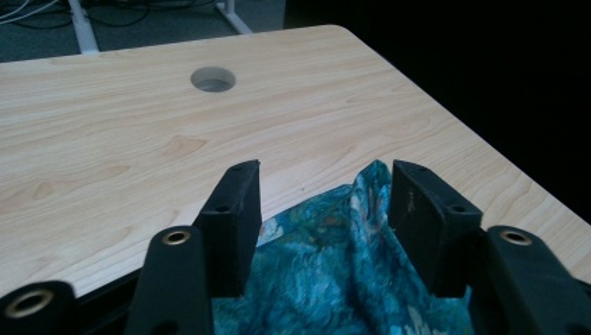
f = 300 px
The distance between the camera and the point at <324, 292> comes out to 18 cm.
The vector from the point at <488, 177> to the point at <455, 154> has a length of 4 cm.
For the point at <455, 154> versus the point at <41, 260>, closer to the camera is the point at <41, 260>.
